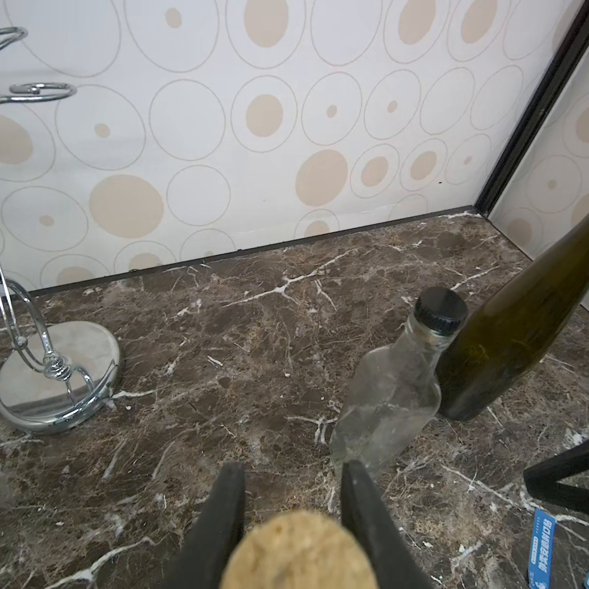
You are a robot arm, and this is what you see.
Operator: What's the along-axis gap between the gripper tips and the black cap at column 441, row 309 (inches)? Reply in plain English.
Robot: Along where the gripper points, the separation between its tips and the black cap at column 441, row 309 is 4 inches.
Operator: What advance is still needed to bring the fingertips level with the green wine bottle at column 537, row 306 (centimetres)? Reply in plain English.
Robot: The fingertips would draw level with the green wine bottle at column 537, row 306 after a forward move of 20 centimetres.
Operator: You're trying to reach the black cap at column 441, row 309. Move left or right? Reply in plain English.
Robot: To line up with the black cap at column 441, row 309, the gripper must shift right.
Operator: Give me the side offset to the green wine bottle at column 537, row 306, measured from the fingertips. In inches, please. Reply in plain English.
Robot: Compared with the fingertips, the green wine bottle at column 537, row 306 sits off to the side by 9 inches right.
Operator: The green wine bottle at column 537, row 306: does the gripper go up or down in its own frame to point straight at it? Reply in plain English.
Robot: In the tool frame, the vertical direction toward the green wine bottle at column 537, row 306 is down.
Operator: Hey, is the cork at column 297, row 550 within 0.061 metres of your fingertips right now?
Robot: yes
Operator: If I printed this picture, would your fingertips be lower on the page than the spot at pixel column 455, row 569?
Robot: No.
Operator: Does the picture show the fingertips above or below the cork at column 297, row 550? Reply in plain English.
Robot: The fingertips appear above the cork at column 297, row 550 in the picture.
